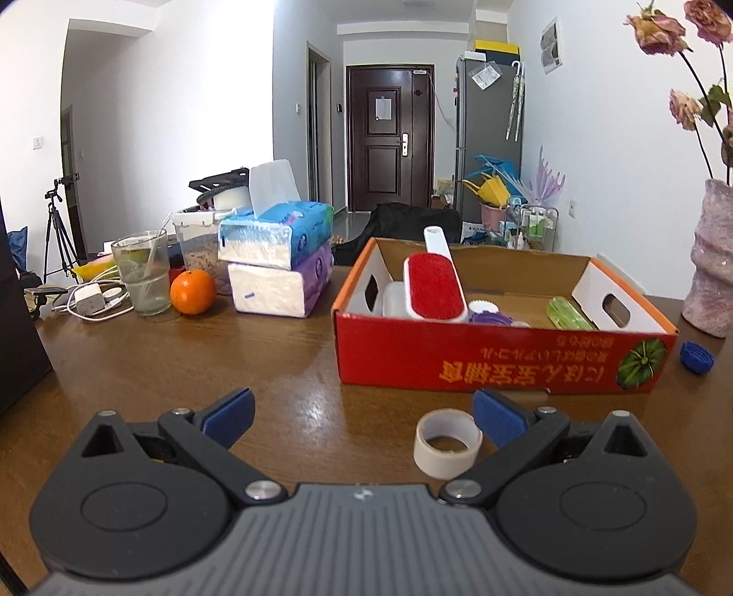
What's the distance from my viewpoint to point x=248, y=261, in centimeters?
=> 38.9
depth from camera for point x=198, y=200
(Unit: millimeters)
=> 438
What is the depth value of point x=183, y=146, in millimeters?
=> 2511
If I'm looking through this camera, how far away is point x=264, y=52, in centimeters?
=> 206.9
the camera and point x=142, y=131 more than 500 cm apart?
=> no
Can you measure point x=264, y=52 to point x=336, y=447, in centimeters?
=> 289.7
